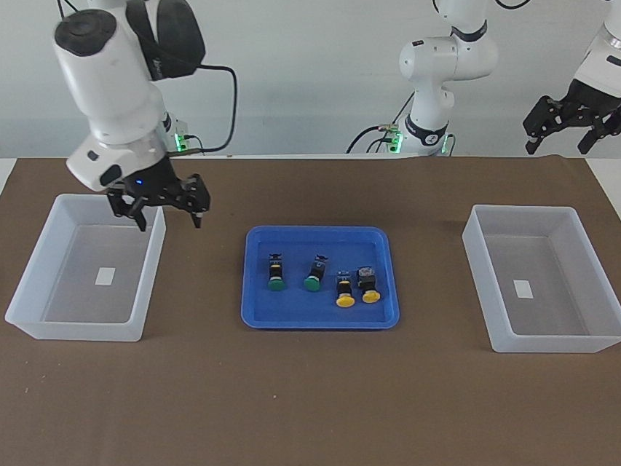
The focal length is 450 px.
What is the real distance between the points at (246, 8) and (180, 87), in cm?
41.4
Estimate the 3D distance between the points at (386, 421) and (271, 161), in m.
0.73
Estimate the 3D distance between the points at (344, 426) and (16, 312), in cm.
66.5
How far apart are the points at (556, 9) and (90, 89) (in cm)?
172.4
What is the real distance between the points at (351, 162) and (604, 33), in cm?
70.5
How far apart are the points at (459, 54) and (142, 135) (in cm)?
88.5
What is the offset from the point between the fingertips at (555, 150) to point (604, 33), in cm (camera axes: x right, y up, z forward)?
-3.8, 11.6, -17.2
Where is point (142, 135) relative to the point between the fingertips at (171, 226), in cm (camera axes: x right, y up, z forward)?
1.7, 10.5, -20.1
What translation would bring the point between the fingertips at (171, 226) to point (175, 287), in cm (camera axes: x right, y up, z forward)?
-5.6, -12.8, 23.9
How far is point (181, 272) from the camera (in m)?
1.02
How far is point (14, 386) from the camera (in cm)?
85.9
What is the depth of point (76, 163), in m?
0.58
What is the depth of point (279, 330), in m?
0.94
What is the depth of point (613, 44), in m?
0.57
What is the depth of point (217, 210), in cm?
113.6
